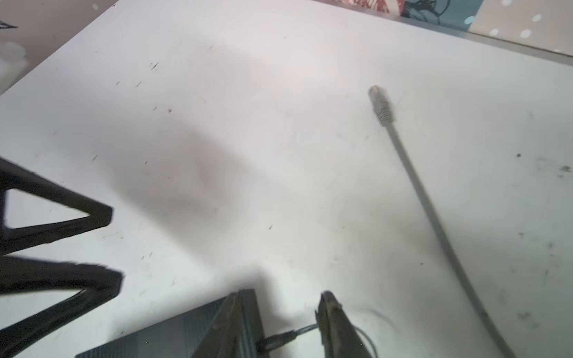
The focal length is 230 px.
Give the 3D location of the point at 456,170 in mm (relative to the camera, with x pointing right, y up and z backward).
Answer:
(155, 7, -218)

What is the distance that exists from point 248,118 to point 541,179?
0.28 m

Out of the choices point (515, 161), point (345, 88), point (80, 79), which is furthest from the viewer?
point (80, 79)

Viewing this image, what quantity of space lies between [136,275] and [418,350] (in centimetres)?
24.5

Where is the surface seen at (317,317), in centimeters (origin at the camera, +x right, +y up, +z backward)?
(2.4, -10.2, -18.9)

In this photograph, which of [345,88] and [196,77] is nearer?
[345,88]

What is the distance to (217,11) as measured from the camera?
0.38m

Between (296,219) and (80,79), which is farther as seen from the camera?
(80,79)

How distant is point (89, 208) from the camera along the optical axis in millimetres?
177

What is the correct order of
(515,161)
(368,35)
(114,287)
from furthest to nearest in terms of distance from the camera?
(368,35) > (515,161) > (114,287)

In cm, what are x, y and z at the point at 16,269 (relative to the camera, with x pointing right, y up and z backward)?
(-11.4, -3.5, -9.6)

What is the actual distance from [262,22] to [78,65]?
0.33 metres

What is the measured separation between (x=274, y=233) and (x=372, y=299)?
9.4 cm

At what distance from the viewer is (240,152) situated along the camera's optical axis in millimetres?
262

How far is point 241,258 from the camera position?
215 mm

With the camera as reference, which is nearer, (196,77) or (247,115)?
(247,115)

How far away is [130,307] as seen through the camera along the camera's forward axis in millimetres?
213

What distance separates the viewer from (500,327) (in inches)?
6.73

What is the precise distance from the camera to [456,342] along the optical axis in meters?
0.17

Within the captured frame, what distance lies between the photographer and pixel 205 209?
240mm

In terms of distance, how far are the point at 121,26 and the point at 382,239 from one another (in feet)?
1.77

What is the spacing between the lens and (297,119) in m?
0.27

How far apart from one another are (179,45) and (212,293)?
0.35 metres
